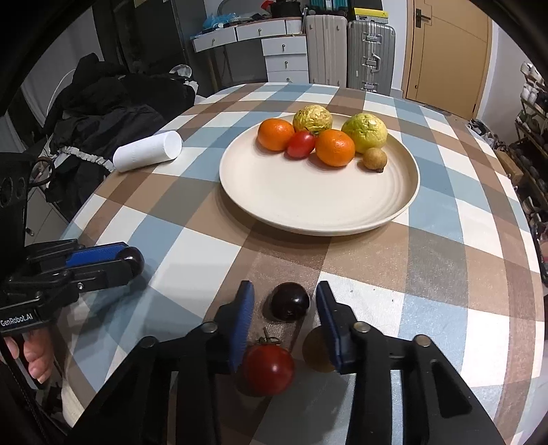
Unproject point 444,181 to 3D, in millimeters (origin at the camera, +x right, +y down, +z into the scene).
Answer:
(195, -68, 195)

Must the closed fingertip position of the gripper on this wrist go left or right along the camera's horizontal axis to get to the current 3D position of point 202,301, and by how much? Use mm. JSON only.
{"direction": "left", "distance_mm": 62}

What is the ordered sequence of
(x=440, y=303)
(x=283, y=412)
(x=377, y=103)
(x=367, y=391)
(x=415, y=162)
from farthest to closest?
(x=377, y=103)
(x=415, y=162)
(x=440, y=303)
(x=283, y=412)
(x=367, y=391)

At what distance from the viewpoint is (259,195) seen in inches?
7.62

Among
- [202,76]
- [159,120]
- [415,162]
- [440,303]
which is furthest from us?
[202,76]

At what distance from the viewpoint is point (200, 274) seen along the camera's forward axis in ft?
0.514

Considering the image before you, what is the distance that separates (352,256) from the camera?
0.505ft

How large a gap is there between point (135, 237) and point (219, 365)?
18.9 cm

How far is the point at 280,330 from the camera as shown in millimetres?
129

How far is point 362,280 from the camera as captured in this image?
0.142 metres

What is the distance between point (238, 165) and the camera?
0.691ft

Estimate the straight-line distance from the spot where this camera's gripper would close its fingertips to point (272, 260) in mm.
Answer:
37

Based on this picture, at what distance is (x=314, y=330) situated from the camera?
11.2 cm

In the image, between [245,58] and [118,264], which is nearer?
[118,264]

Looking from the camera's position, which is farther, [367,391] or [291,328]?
[291,328]

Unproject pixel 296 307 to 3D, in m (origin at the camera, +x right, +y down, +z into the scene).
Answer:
(0.008, 0.041, 0.120)

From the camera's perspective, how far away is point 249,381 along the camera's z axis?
0.305ft

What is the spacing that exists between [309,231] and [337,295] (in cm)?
4.8

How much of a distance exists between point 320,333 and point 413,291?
0.081 metres

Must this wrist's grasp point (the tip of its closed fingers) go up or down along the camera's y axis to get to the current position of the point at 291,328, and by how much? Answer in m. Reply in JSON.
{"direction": "down", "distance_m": 0.023}

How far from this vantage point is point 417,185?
0.500 feet

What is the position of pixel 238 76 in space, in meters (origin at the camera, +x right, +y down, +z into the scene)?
(-0.484, -1.728, 1.739)

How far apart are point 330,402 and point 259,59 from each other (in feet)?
7.806

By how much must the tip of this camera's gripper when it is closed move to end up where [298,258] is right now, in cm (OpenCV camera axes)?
(1.0, -2.0, 2.8)

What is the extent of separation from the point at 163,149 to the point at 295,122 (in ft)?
0.587

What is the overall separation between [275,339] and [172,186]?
211 mm
